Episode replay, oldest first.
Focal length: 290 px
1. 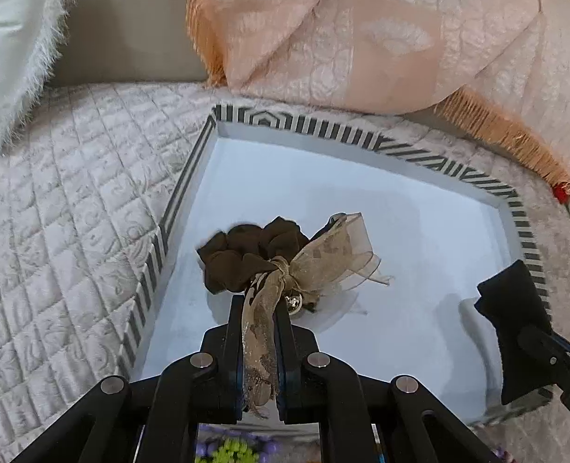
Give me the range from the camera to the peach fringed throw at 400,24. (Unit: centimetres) approx. 22.5cm
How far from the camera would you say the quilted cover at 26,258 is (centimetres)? approx. 16.4cm
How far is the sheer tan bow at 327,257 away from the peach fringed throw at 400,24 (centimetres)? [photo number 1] approx. 26.3cm
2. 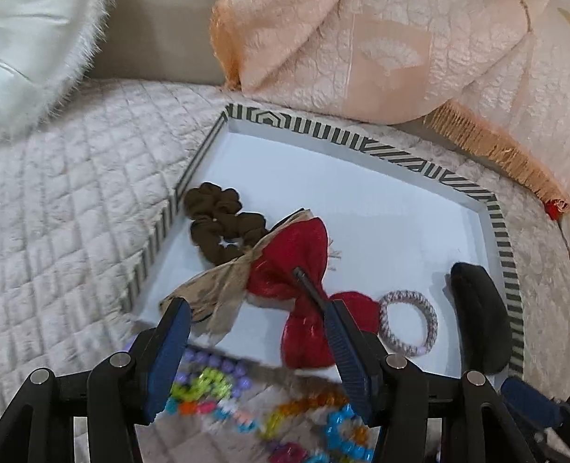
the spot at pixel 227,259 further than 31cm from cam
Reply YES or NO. NO
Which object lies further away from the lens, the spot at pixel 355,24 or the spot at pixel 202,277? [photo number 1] the spot at pixel 355,24
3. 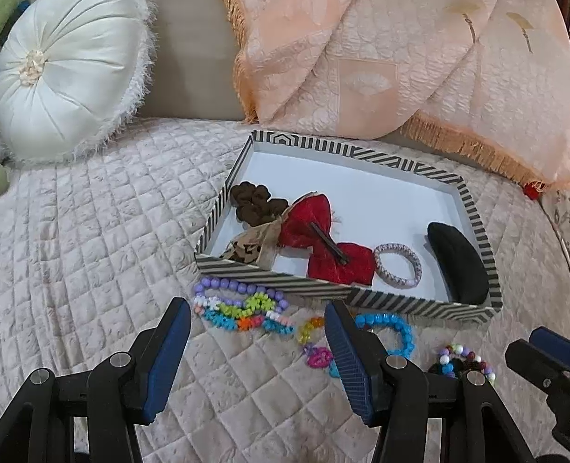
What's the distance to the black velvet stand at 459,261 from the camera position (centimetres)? approx. 28.1cm
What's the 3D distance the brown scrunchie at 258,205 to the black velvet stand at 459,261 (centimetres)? approx. 23.8cm
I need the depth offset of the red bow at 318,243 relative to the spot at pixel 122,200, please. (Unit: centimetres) approx. -5.8cm
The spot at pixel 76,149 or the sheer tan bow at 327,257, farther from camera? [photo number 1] the spot at pixel 76,149
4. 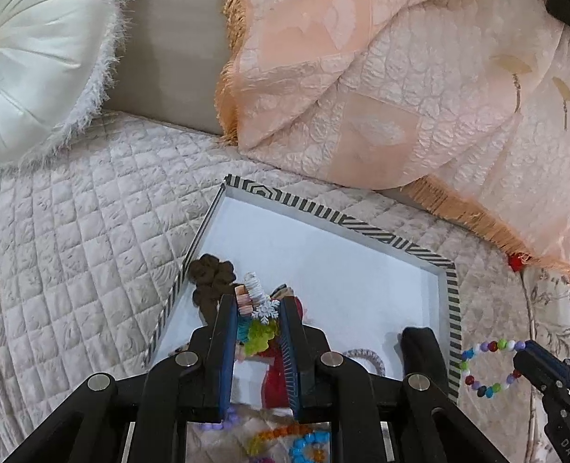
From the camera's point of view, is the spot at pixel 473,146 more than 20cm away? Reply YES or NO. YES
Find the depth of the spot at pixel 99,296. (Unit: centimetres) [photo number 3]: approx. 24.4cm
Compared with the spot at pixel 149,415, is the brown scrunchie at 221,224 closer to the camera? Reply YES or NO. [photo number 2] NO
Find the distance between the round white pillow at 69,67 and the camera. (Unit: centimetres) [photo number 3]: approx. 30.3cm
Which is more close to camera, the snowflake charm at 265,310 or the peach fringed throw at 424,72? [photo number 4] the snowflake charm
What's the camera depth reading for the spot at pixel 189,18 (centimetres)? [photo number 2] approx. 30.7cm
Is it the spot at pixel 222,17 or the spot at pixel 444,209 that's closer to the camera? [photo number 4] the spot at pixel 222,17
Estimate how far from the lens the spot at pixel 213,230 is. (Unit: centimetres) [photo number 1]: approx. 20.0cm
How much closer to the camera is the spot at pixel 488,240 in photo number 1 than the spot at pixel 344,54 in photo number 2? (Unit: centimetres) 5.7cm
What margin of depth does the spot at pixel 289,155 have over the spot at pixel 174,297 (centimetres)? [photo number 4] approx. 15.5cm
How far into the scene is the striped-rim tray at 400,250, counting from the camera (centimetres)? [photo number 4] approx. 35.9cm
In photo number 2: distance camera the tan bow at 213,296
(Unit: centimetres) approx. 17.0cm
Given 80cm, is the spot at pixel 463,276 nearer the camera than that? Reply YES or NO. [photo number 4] YES
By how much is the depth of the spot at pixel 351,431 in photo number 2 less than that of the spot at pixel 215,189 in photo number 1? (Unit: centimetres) 5.6cm
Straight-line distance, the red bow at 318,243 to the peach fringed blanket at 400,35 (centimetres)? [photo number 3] approx. 36.9cm
